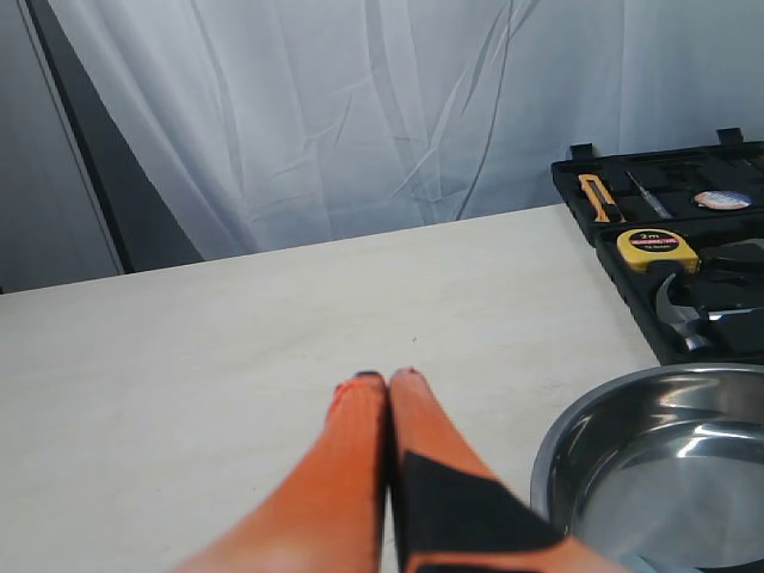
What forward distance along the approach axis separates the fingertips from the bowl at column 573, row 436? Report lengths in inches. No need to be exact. 7 inches
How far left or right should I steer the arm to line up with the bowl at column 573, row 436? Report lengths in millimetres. Right 110 millimetres
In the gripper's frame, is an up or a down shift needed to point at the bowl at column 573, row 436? Down
